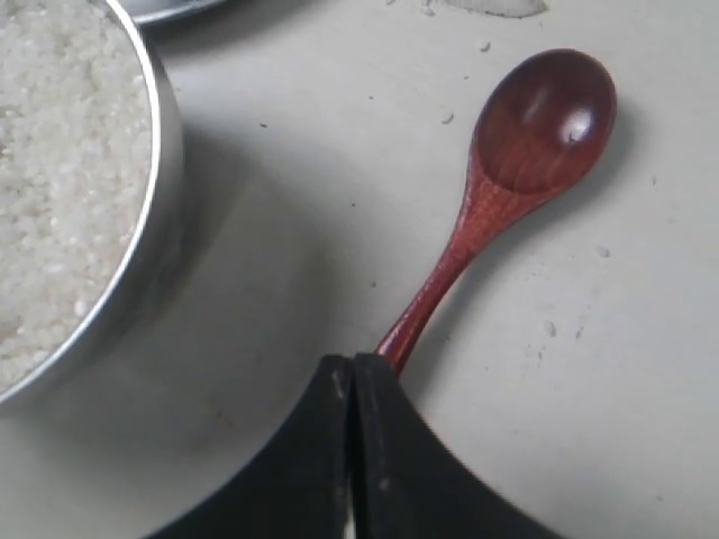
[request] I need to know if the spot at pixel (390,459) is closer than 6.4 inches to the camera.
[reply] Yes
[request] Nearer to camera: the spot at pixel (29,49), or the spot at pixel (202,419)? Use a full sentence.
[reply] Measured from the camera, the closer of the spot at pixel (29,49) and the spot at pixel (202,419) is the spot at pixel (29,49).
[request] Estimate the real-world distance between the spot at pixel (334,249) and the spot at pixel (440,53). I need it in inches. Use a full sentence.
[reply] The spot at pixel (334,249) and the spot at pixel (440,53) are 3.2 inches apart.
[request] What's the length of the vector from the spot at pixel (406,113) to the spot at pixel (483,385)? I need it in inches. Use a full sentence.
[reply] Taking depth into account, the spot at pixel (406,113) and the spot at pixel (483,385) are 3.8 inches apart.
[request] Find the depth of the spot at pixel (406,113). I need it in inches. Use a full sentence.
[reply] The spot at pixel (406,113) appears at a camera distance of 7.8 inches.
